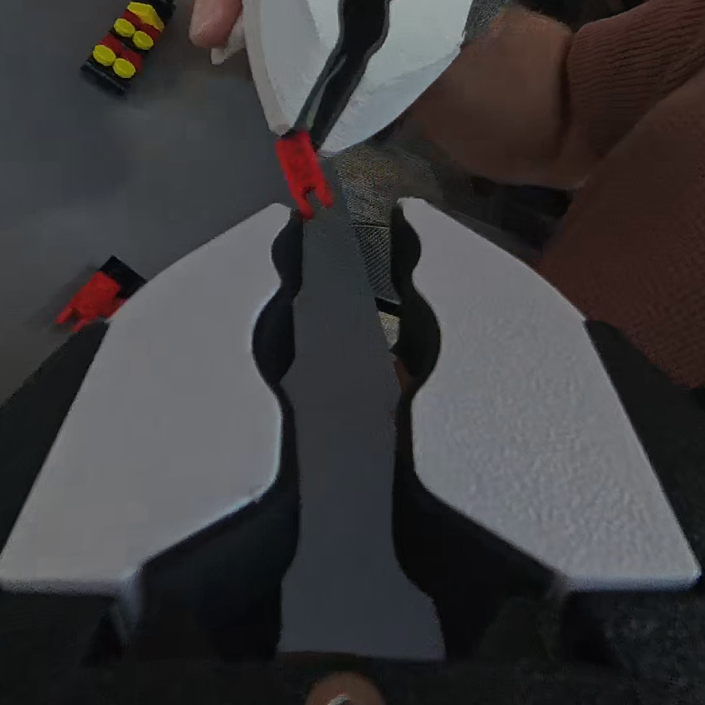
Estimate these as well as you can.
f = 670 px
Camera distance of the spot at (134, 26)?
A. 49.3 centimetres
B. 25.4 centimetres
B.

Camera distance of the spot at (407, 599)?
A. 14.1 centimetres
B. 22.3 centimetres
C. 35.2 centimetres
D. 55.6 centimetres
B.

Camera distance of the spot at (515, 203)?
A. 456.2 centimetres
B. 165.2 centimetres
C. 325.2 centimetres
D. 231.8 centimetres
D.

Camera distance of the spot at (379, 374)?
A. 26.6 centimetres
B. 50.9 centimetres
A.

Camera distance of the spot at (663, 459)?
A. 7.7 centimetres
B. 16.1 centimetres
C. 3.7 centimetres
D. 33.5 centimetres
A.

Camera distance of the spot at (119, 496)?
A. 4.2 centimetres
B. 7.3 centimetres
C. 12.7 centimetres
B.

